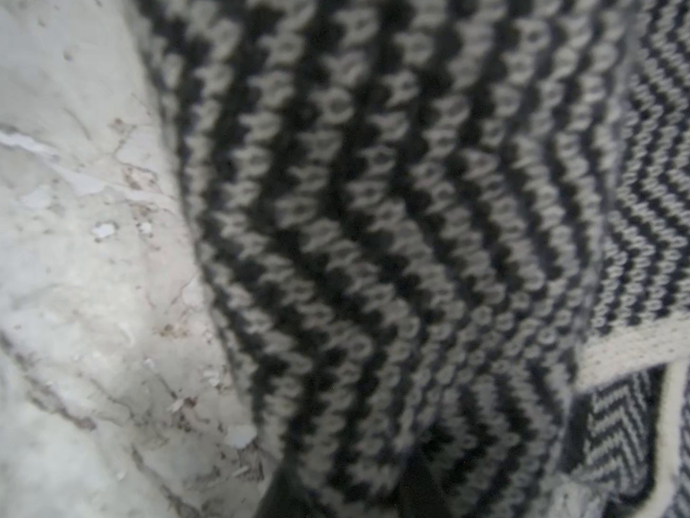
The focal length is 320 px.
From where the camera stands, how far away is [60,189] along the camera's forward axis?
2.90 inches

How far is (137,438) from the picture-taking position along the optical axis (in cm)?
8.3

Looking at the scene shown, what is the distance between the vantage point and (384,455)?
0.067 metres

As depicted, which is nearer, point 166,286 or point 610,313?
point 166,286

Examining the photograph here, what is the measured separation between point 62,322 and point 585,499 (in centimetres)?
22.1

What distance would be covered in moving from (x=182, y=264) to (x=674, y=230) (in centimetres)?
16.8

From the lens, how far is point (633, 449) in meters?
0.137

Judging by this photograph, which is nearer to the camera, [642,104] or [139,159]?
[139,159]

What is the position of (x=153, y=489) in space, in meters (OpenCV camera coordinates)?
(-0.052, 0.058, 0.086)

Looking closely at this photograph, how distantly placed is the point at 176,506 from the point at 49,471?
1.26 inches

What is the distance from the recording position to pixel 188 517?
9.0 cm

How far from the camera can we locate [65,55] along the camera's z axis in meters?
0.072

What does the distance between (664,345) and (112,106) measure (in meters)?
0.189

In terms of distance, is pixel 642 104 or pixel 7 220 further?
pixel 642 104

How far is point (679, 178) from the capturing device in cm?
11.8

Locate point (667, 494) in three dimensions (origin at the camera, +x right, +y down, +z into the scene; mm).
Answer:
(151, 103, 151)

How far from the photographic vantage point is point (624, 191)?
11.6 cm

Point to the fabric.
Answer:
(378,268)
